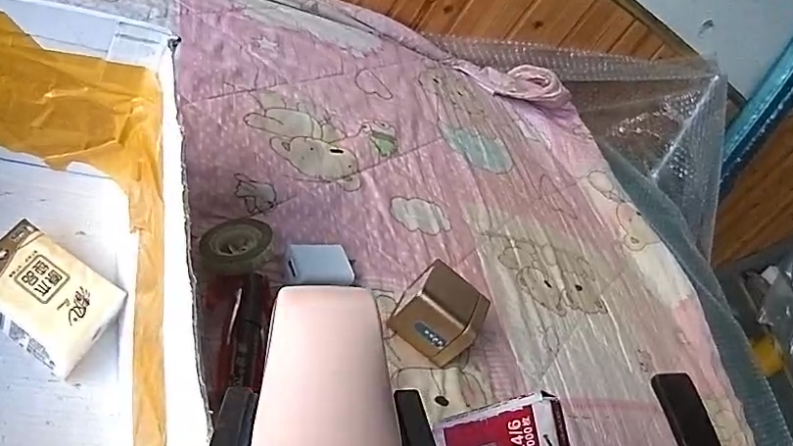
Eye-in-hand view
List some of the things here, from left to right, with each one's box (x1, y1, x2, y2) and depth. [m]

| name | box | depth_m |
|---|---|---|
| small white box | [286, 244, 355, 286] | 0.403 |
| small brown box | [387, 260, 490, 368] | 0.399 |

